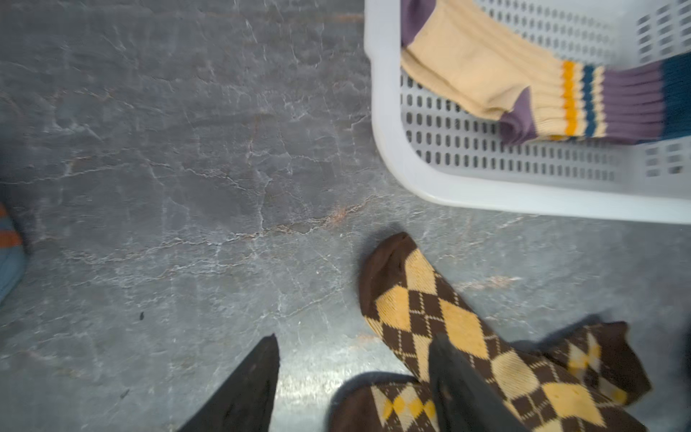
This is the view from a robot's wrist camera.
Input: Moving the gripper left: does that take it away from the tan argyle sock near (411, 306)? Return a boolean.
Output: true
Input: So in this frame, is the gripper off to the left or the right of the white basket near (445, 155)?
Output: left
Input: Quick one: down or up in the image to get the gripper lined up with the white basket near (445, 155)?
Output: up
